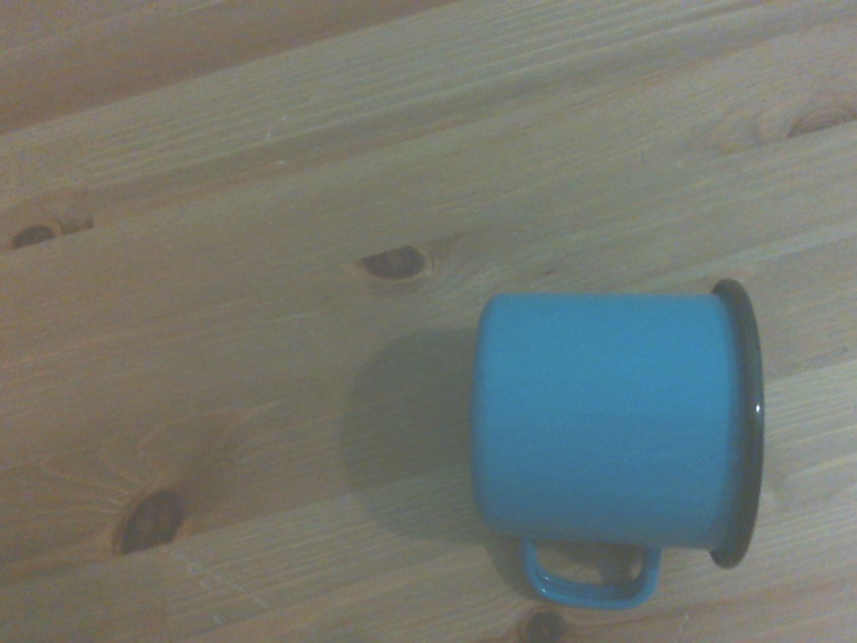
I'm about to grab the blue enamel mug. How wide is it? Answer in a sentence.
Width-wise, the blue enamel mug comes in at 7.8 cm.
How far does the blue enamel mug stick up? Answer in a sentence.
In this pose, the height of the blue enamel mug is 8.8 cm.
